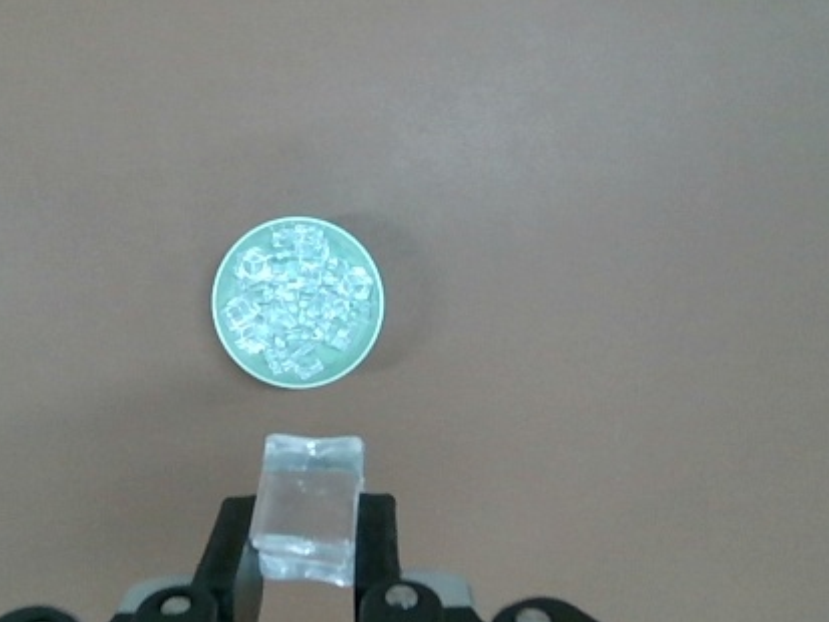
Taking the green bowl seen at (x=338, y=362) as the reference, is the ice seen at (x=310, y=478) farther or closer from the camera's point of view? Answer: Closer.
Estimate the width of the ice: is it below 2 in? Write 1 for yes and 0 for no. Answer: 1
